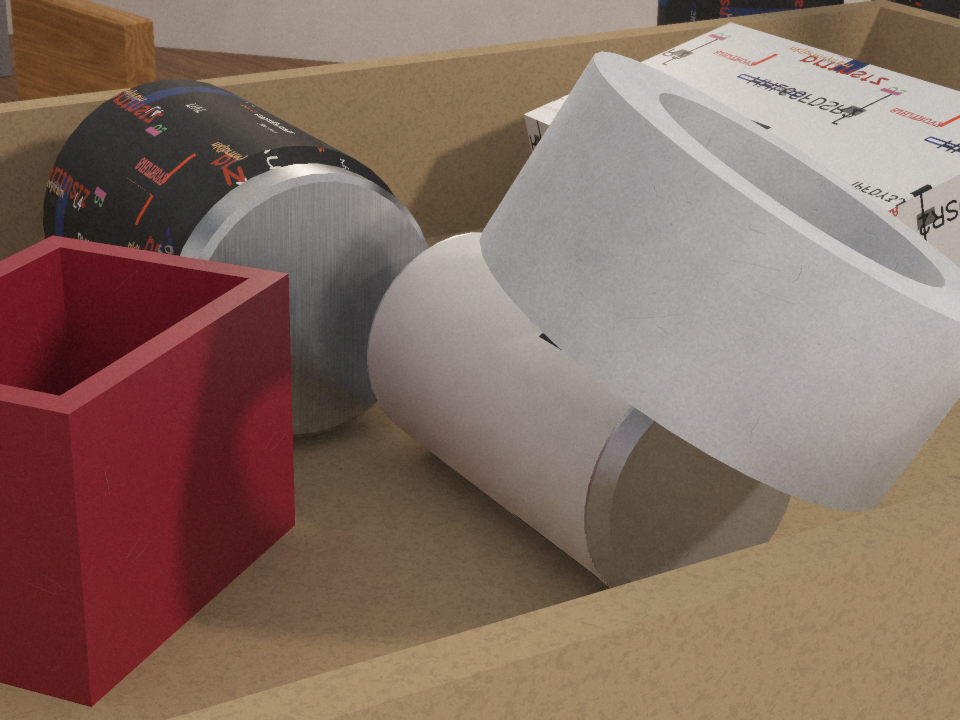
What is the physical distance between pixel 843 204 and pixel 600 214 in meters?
0.094

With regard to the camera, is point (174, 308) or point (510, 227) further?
point (174, 308)

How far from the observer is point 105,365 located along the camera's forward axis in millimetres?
501

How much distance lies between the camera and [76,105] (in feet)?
2.101

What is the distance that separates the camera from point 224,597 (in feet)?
1.531

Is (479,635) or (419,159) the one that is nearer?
(479,635)

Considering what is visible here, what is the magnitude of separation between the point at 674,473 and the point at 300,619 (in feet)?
0.329

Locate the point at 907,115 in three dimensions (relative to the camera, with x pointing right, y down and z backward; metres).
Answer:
(0.146, -0.083, -0.622)

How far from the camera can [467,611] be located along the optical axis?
18.19 inches

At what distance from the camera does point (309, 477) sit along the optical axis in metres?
0.532

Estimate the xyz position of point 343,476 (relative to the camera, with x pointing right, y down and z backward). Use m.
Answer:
(-0.040, 0.034, -0.533)

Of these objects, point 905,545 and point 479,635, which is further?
point 905,545

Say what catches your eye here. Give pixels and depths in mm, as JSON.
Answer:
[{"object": "can", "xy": [550, 428], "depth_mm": 453}]

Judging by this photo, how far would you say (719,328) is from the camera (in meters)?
0.362

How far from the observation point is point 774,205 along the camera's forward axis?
14.38 inches

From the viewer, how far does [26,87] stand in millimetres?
3080

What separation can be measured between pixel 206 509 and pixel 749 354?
0.158m

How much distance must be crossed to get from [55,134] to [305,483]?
7.41 inches
